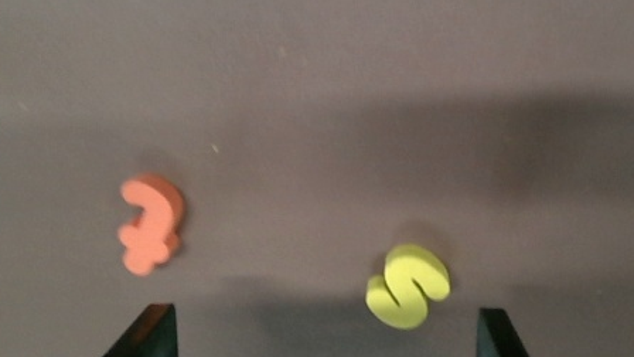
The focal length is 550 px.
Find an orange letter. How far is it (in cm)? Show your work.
Location: (150, 224)
Edge pixels: (148, 273), (155, 174)
Apparent span = sqrt((155 - 148)^2 + (273 - 174)^2) = 99 px
Real span ≈ 3.2 cm
Depth = focal length * real span / apparent span = 550 * 3.2 / 99 = 17.8 cm
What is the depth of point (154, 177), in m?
0.172
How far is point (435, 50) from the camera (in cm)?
15.4
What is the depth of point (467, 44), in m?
0.153
